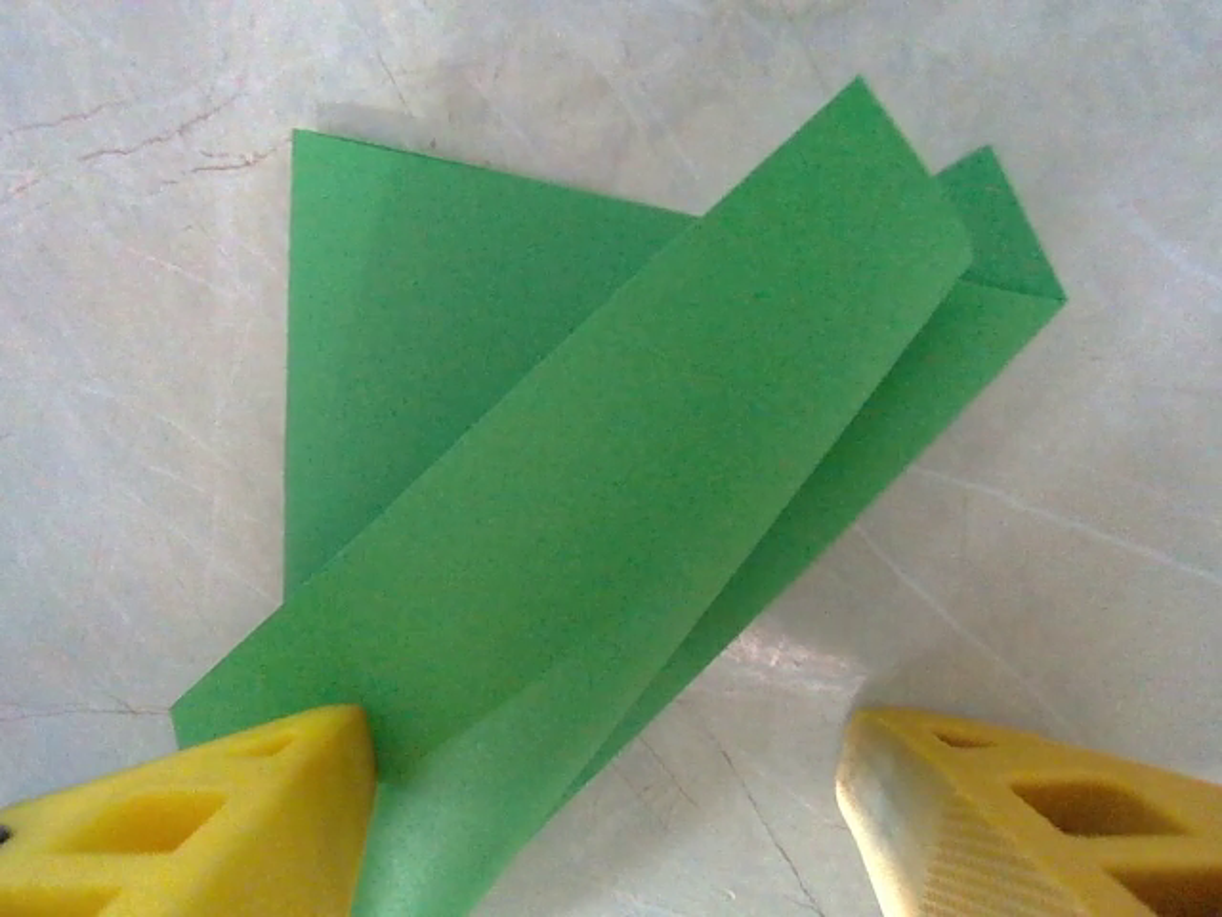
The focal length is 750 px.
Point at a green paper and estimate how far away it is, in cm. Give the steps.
Pixel: (520, 593)
Edge pixels: (506, 395), (705, 606)
Span in the image = √((705 − 506)² + (606 − 395)²) = 290 px
Physical span ≈ 2.8 cm
Depth = focal length × physical span / span in the image = 750 × 2.8 / 290 = 7.2 cm
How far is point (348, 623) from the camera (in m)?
0.09
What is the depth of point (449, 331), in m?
0.09
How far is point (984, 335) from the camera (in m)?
0.07
